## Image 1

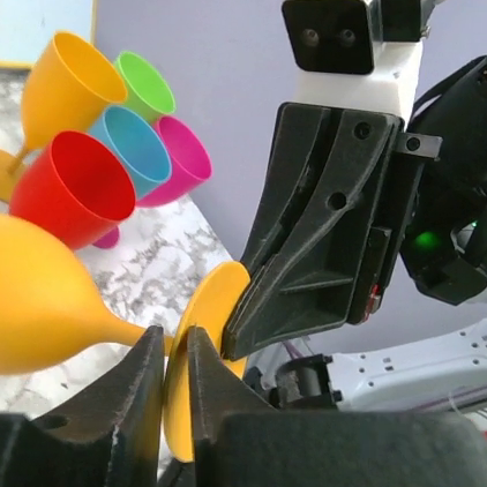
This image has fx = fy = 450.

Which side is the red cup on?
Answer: Left.
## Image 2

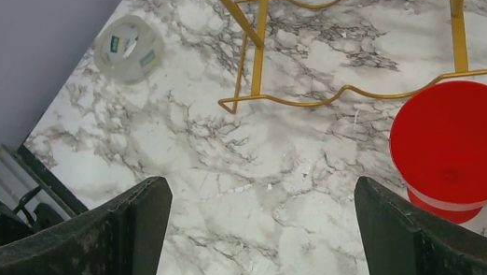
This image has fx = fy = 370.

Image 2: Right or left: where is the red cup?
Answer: Right.
